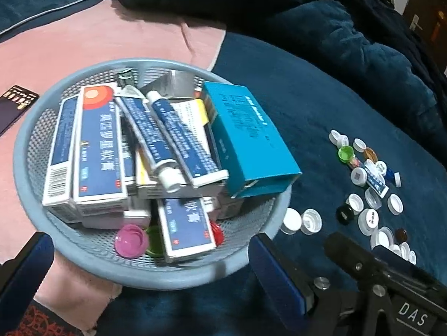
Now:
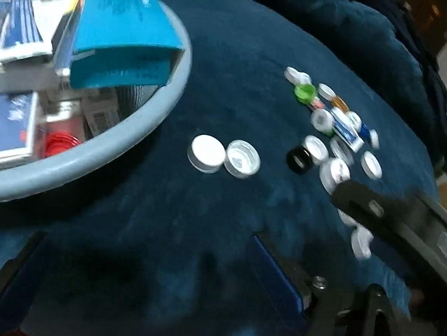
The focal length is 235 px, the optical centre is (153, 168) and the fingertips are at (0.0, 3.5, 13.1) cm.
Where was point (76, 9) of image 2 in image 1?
[212, 120]
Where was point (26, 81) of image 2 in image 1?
[199, 192]
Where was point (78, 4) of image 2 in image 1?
[208, 112]
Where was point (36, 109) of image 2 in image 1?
[205, 212]
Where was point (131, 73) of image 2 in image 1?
[268, 187]
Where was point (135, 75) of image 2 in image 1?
[270, 188]
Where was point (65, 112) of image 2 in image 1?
[209, 205]
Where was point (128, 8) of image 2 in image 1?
[257, 130]
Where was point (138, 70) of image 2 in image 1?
[273, 185]
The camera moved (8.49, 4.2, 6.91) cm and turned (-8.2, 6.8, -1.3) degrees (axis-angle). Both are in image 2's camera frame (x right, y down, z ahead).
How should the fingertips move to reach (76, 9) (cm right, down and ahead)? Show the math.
Same point in image 1: (212, 120)
Lens distortion: too large to triangulate
Estimated depth ~ 13.8 cm
Right of the camera ~ -5.7 cm
Down from the camera ~ -11.7 cm
From the fingertips = (right, down, depth) - fingertips = (-5.7, -11.7, 13.8) - (0.0, 3.5, 13.1) = (-5.7, -15.2, 0.7) cm
Between the fingers? no
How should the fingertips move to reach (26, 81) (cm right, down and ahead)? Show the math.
Same point in image 1: (199, 192)
Lens distortion: too large to triangulate
Estimated depth ~ 11.1 cm
Right of the camera ~ -7.1 cm
Down from the camera ~ -4.8 cm
From the fingertips = (right, down, depth) - fingertips = (-7.1, -4.8, 11.1) - (0.0, 3.5, 13.1) = (-7.1, -8.3, -2.0) cm
Between the fingers? no
